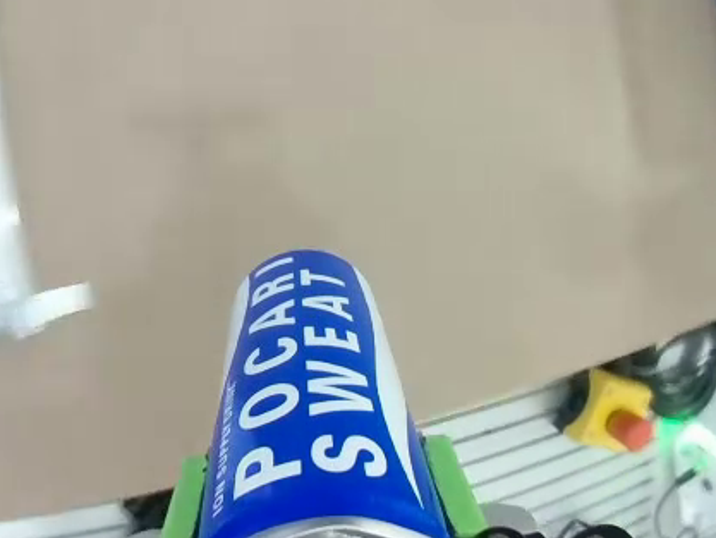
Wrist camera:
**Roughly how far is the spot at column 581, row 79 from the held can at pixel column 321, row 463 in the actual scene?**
0.416 m

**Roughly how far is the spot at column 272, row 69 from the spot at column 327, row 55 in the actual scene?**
0.037 m

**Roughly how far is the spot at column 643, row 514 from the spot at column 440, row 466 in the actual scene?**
0.747 m

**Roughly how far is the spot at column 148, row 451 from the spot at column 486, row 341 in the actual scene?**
0.254 m

